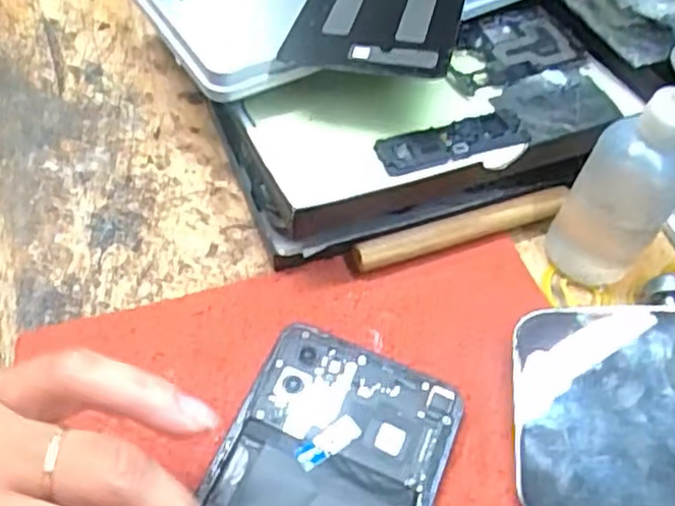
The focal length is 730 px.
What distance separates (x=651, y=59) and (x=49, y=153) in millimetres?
266

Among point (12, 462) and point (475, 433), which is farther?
point (475, 433)

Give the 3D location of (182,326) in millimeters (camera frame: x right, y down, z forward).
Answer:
(-60, 28, 279)

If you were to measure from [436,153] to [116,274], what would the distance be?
0.140m

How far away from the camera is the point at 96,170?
32.1 cm

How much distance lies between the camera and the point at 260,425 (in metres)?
0.252

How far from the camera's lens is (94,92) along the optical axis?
34.7 cm

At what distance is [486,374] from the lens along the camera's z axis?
278 millimetres

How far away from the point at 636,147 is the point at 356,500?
6.15 inches

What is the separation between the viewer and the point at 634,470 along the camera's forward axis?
0.243 m

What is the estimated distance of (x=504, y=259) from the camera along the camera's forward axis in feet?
1.014

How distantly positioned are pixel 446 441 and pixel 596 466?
49mm

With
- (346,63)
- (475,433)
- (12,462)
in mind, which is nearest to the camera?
(12,462)

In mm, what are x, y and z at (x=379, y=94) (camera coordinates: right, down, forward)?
(17, -65, 295)

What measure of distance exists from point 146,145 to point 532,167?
0.171 m

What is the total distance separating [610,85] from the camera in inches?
12.90

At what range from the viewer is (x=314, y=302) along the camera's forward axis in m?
0.288

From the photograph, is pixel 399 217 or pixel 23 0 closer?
pixel 399 217

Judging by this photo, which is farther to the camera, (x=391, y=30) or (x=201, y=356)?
(x=391, y=30)

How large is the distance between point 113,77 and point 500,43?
186 millimetres

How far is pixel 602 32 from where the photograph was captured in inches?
12.81

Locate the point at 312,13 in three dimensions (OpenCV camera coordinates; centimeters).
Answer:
(-1.1, -10.4, 31.5)

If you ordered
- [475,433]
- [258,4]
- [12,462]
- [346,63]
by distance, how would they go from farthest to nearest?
1. [258,4]
2. [346,63]
3. [475,433]
4. [12,462]
